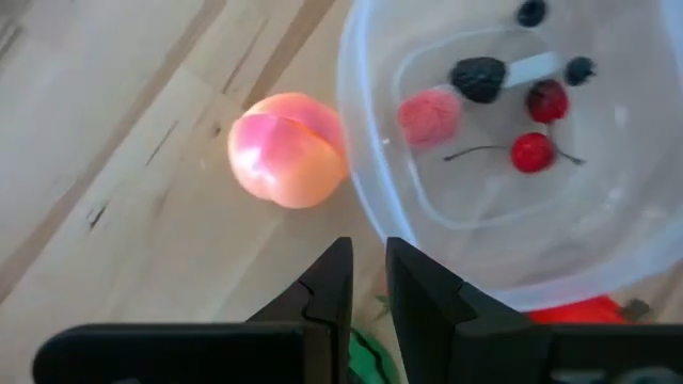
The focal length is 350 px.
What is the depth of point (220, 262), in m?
0.177
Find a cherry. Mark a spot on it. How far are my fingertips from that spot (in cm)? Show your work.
Where the fingertips would meet: at (376, 255), depth ~ 11.0 cm
Cherry: at (546, 97), depth ~ 18.0 cm
Ahead = object depth - fingertip depth = 18.0 - 11.0 = 7.0 cm
Right of the fingertips ~ 9.6 cm
Down from the fingertips ~ -7.0 cm
Straight-line distance = sqrt(ahead**2 + right**2 + down**2) = sqrt(7.0**2 + 9.6**2 + (-7.0)**2) = 13.8 cm
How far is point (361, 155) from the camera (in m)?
0.184
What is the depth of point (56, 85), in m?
0.166
